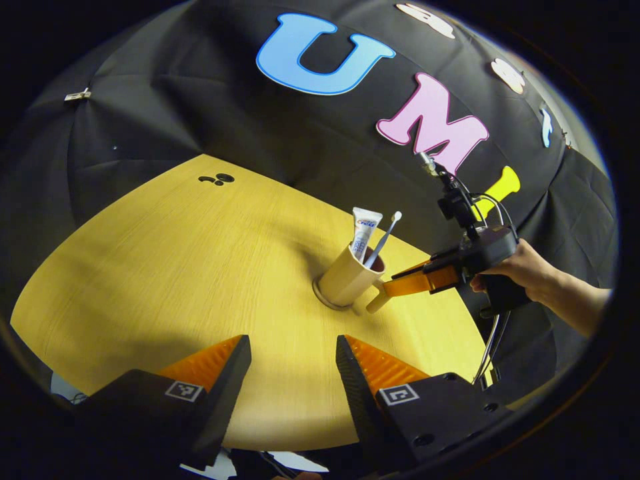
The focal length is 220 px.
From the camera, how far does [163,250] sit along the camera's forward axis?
25.1 centimetres

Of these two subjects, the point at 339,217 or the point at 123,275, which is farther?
the point at 339,217

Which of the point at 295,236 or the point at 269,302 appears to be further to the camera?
the point at 295,236

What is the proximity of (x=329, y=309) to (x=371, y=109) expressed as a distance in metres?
0.56

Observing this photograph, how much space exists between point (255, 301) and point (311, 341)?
104mm

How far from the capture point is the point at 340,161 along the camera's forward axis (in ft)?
1.97

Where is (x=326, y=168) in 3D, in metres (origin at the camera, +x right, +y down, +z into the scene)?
(0.023, -0.249, 0.621)

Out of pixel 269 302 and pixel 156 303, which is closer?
pixel 156 303

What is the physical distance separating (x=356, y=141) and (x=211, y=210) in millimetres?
442

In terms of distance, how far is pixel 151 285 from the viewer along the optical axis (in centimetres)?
20.0

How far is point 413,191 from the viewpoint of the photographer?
666 millimetres

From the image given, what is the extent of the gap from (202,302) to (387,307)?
36.5cm

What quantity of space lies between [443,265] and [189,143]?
715mm

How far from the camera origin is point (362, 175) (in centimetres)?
63.3

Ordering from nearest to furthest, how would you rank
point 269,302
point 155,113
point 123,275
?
point 123,275, point 269,302, point 155,113

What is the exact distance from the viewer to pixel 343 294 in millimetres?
336

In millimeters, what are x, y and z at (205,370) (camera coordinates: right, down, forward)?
(-60, 81, 83)

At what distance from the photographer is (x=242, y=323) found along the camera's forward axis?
0.779 feet

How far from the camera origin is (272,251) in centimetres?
38.6

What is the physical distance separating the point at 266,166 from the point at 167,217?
0.39m

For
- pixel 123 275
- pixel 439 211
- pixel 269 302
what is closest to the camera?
pixel 123 275

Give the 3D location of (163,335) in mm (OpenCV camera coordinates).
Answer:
(-168, 119, 163)

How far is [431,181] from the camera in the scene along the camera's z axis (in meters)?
0.63
